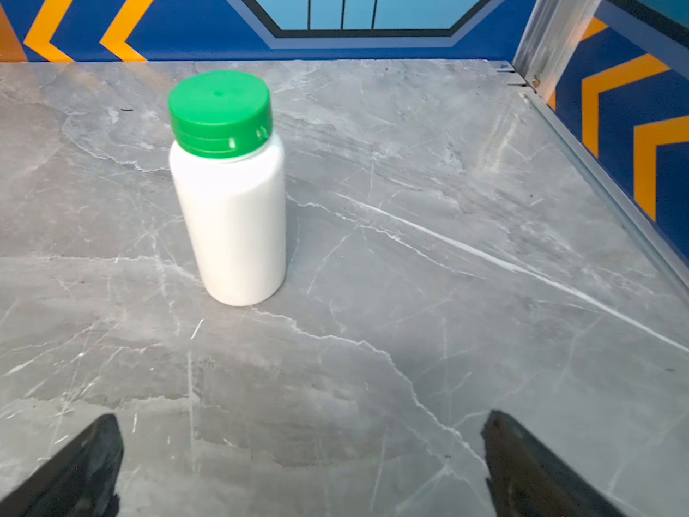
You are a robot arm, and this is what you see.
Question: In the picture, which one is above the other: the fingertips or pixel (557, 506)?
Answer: the fingertips

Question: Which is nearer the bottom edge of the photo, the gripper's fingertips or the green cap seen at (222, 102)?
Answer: the gripper's fingertips

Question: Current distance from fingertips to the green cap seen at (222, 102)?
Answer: 4 inches

